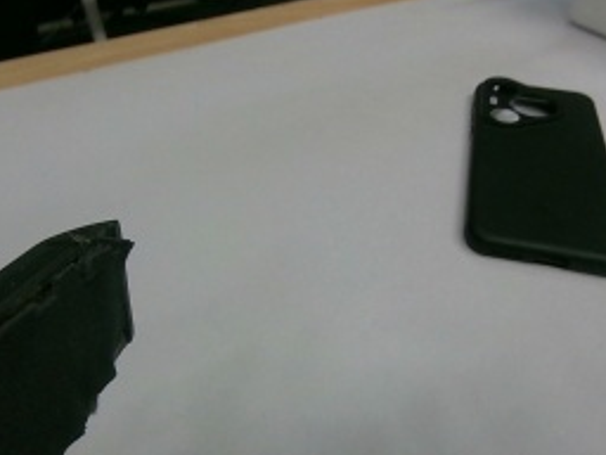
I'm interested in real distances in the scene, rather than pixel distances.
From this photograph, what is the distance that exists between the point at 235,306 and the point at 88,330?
0.476 feet

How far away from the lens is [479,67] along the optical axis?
0.38 metres

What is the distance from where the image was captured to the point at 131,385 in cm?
19.4

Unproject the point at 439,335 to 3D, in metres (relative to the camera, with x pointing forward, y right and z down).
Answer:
(0.207, 0.056, 0.044)

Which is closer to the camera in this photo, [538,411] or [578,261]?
[538,411]

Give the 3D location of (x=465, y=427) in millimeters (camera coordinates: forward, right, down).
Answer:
(178, 57, 70)

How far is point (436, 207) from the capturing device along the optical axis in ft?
0.87

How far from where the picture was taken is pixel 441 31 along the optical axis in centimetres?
42.9

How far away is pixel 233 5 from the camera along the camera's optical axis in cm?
211.8

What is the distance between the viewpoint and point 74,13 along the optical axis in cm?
158.7

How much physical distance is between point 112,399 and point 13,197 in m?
0.14

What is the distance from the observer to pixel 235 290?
0.23 meters

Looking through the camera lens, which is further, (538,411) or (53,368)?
(538,411)

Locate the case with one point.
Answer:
(543, 178)

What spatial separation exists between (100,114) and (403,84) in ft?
0.67

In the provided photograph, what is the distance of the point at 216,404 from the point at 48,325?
12.9 cm

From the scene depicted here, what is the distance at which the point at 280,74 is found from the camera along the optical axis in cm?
37.5

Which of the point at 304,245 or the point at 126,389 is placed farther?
the point at 304,245
